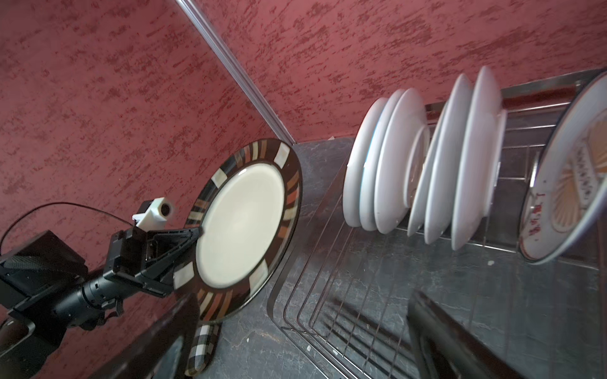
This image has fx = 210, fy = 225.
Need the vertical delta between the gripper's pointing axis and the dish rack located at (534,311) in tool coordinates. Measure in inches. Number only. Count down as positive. +5.2
